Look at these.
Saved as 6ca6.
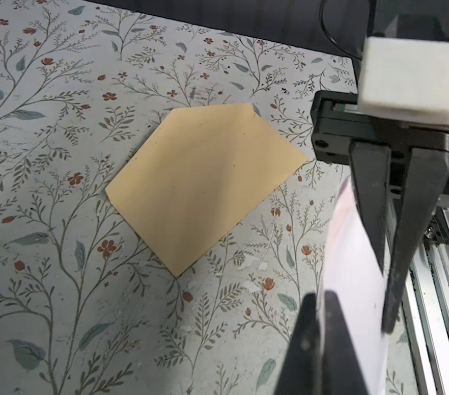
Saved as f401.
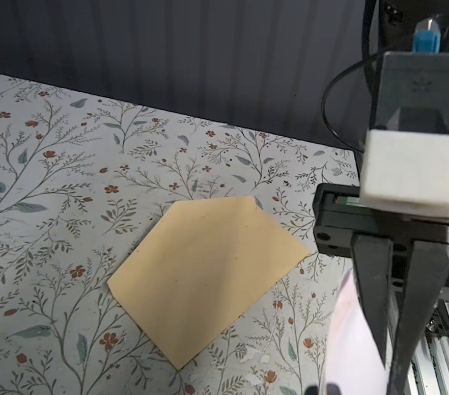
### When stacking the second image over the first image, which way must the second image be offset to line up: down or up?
up

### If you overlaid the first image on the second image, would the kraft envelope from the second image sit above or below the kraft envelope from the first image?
below

